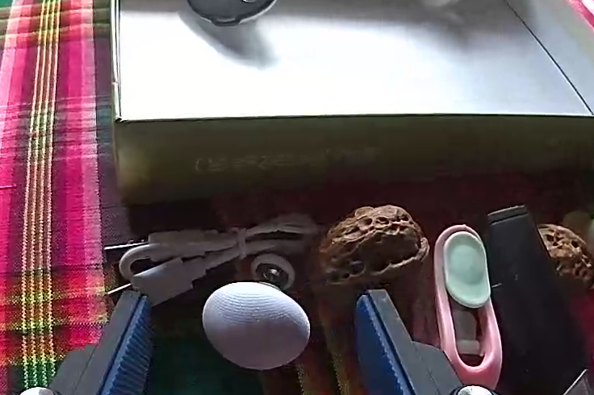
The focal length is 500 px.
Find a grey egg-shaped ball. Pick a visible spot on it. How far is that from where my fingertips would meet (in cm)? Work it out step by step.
Where the fingertips would meet: at (251, 305), depth ≈ 13.1 cm
Grey egg-shaped ball: at (254, 325), depth ≈ 11.0 cm
Ahead = object depth - fingertip depth = 11.0 - 13.1 = -2.1 cm
Right of the fingertips ≈ 0.1 cm
Down from the fingertips ≈ -0.1 cm
Total distance = sqrt(ahead^2 + right^2 + down^2) = sqrt((-2.1)^2 + 0.1^2 + (-0.1)^2) = 2.1 cm
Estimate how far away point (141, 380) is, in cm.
10.3
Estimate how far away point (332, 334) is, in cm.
13.1
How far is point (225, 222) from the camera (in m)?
0.148
